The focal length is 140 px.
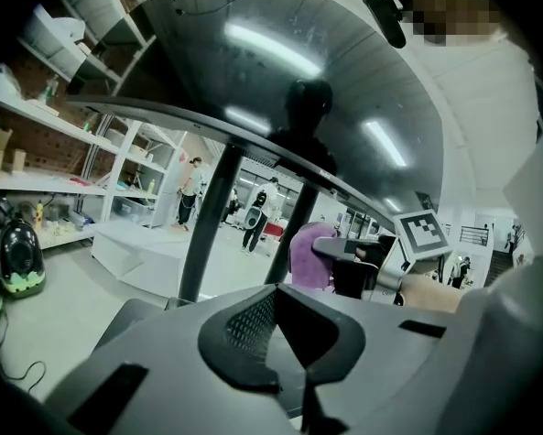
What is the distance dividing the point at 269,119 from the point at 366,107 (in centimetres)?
22.5

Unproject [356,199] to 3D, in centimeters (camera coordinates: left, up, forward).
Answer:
(-16.0, 3.5, 23.5)

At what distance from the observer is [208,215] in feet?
0.89

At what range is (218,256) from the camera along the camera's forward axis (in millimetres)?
2202

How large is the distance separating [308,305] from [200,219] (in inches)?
10.39

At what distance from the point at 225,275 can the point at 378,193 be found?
1873mm

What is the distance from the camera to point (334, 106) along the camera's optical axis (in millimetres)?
194

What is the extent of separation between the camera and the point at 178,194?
2654 millimetres

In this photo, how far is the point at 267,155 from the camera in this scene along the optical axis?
0.20 metres

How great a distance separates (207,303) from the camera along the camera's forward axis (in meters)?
0.07

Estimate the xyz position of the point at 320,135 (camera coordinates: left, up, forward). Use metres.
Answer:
(-0.080, 0.134, 0.197)

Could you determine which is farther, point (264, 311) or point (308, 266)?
point (308, 266)

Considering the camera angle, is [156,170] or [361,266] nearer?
[361,266]

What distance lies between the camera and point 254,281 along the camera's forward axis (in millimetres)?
1835

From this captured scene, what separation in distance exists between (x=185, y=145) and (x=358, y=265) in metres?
4.14

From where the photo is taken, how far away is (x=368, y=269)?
156 millimetres

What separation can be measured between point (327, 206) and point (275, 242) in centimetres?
296.5

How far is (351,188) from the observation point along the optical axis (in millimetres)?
224

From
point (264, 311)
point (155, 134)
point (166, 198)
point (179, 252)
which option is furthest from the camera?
point (166, 198)

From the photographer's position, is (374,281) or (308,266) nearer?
(374,281)

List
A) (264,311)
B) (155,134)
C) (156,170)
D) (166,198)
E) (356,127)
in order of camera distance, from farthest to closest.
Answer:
(166,198)
(156,170)
(155,134)
(356,127)
(264,311)

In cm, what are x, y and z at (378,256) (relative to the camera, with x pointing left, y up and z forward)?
(-13.8, -5.1, 14.8)
